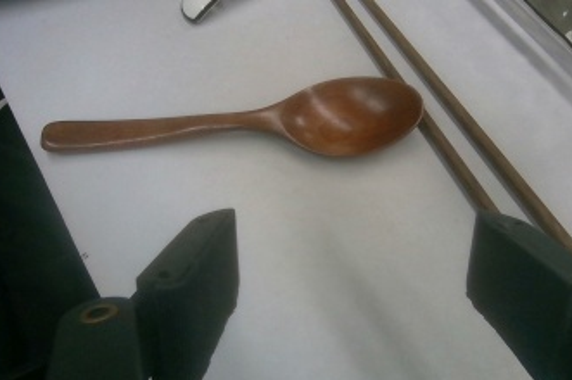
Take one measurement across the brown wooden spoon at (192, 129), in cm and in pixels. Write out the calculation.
Actual span ≈ 18.2 cm
Edge pixels: (42, 142), (422, 110)
Apparent span = sqrt((422 - 42)^2 + (142 - 110)^2) = 381 px
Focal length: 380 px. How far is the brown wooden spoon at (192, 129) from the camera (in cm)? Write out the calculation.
Distance from the camera = focal length * actual span / apparent span = 380 * 18.2 / 381 = 18.2 cm
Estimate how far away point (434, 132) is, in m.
0.186
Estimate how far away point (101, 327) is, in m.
0.061
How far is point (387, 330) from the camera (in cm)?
16.3
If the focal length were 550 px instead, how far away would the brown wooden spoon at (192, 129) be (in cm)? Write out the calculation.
Distance from the camera = focal length * actual span / apparent span = 550 * 18.2 / 381 = 26.3 cm
